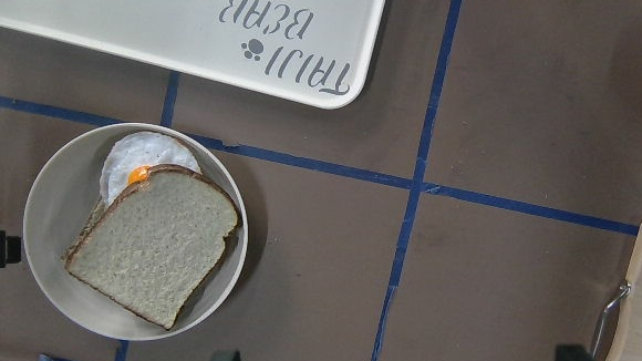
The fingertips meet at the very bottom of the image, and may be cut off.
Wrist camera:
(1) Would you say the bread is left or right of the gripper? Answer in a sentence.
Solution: Aligning the TCP with the bread requires a shift to the left.
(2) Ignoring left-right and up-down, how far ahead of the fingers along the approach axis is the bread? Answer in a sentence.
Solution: To be level with the bread, the gripper must still advance 30 centimetres.
